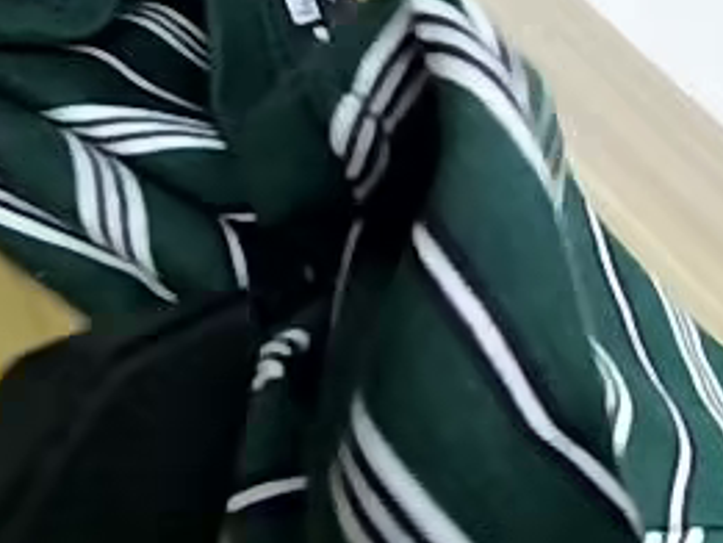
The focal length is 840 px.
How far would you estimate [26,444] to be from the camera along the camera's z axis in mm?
65

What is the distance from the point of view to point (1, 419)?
0.069 meters

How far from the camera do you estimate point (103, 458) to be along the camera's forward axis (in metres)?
0.068

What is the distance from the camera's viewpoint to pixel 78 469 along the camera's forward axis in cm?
6.5
